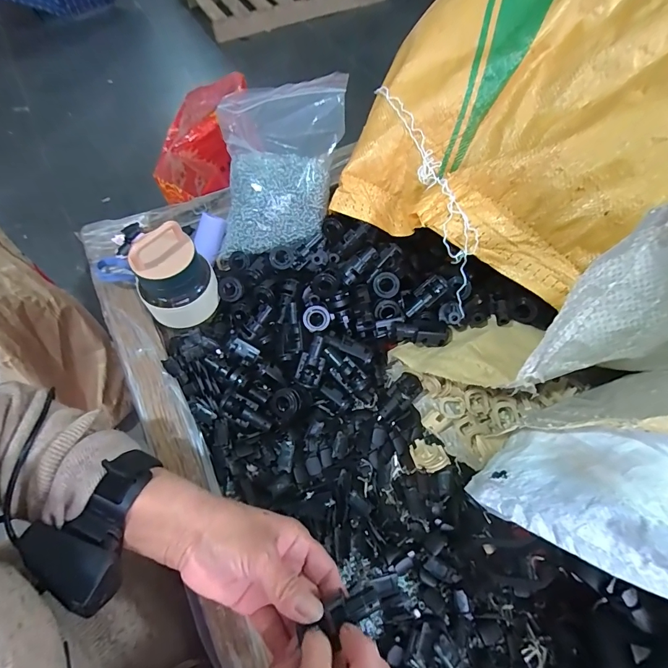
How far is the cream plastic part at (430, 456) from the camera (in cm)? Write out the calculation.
Edges: (411, 456), (448, 456)
True size ≈ 3.6 cm
Size in pixels = 448 - 411 = 37 px
Focal length ≈ 370 px
Depth = focal length * true size / size in pixels = 370 * 3.6 / 37 = 36.0 cm
